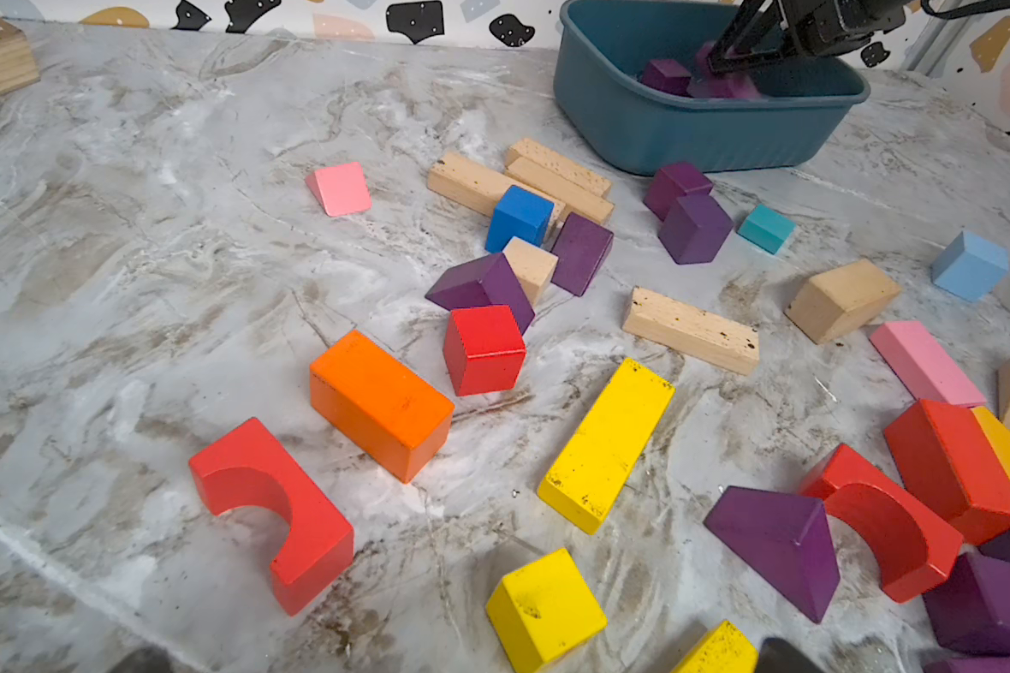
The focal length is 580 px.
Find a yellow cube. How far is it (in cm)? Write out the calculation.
Location: (545, 613)
Opposite edges: (499, 638), (587, 586)
Apparent size = sqrt((587 - 499)^2 + (638 - 586)^2) = 102 px
True size: about 3.5 cm
Distance from the camera = focal length * true size / apparent size = 580 * 3.5 / 102 = 19.9 cm
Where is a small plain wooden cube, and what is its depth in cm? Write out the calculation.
Location: (842, 295)
Opposite edges: (799, 326), (881, 270)
Apparent size = sqrt((881 - 799)^2 + (326 - 270)^2) = 99 px
True size: about 6.3 cm
Distance from the camera = focal length * true size / apparent size = 580 * 6.3 / 99 = 36.9 cm
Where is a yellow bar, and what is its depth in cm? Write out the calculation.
Location: (591, 470)
Opposite edges: (580, 426), (635, 462)
Apparent size = sqrt((635 - 580)^2 + (462 - 426)^2) = 66 px
True size: about 2.8 cm
Distance from the camera = focal length * true size / apparent size = 580 * 2.8 / 66 = 24.6 cm
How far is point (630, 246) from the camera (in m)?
0.38
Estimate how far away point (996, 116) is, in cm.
69.3
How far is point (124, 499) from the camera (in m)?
0.22
